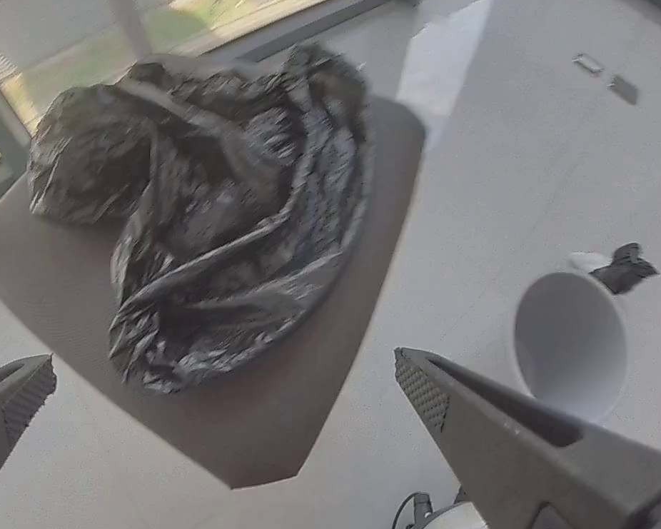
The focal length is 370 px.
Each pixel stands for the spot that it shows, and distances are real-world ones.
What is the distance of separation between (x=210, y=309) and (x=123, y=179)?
0.394 feet

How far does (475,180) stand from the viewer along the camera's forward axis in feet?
2.990

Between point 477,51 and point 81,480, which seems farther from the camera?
point 477,51

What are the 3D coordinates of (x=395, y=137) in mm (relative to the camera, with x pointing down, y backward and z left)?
(-122, -361, -68)

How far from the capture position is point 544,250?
2.779ft

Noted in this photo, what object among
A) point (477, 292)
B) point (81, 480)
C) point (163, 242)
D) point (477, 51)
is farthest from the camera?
point (477, 51)

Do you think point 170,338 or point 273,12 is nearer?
point 170,338

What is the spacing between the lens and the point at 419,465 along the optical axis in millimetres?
633

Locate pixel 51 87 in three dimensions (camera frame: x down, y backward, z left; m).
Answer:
(-0.392, -0.614, 0.628)

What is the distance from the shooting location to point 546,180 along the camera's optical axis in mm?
941

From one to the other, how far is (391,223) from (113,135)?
0.239 m

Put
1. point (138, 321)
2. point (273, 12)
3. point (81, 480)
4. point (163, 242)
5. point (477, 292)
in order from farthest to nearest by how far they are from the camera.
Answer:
1. point (273, 12)
2. point (477, 292)
3. point (81, 480)
4. point (163, 242)
5. point (138, 321)

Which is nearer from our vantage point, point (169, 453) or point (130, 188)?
point (130, 188)

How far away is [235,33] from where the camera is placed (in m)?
0.912

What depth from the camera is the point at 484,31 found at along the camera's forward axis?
4.119 ft

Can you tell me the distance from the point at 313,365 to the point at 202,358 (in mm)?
78

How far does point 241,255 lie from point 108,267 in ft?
0.374

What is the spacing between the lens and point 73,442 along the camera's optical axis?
0.534 meters

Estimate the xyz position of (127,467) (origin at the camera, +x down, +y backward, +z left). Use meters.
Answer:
(0.366, -0.544, 0.311)

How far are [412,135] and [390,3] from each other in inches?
49.43

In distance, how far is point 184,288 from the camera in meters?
0.236

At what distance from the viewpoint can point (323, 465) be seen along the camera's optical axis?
2.015ft

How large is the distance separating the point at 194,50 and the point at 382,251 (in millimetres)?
877
